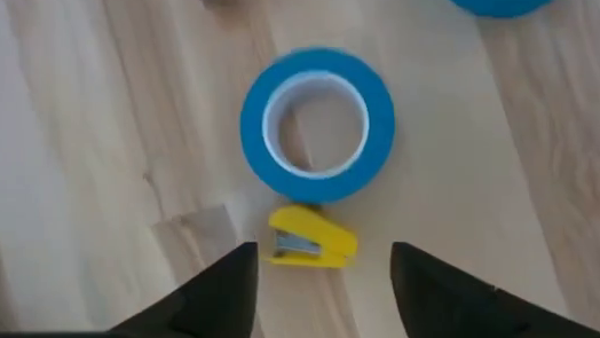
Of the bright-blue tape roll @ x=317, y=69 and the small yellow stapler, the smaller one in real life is the small yellow stapler.
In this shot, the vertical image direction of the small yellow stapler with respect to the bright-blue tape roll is down.
